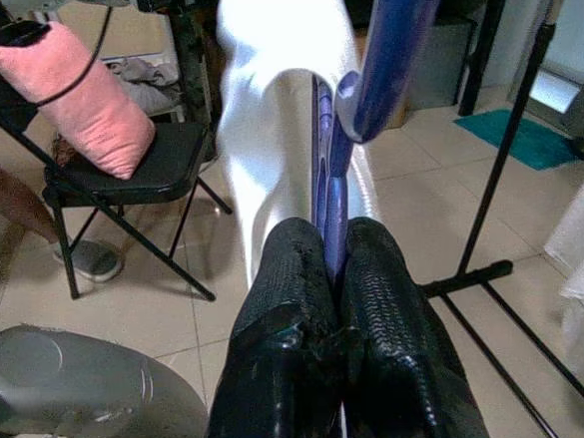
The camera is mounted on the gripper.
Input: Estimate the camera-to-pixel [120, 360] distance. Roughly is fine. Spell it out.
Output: forty centimetres
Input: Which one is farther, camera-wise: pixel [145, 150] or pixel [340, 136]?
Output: pixel [145, 150]
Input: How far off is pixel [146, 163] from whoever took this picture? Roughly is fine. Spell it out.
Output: one hundred one centimetres
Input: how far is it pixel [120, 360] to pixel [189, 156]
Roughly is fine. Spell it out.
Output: seventy centimetres
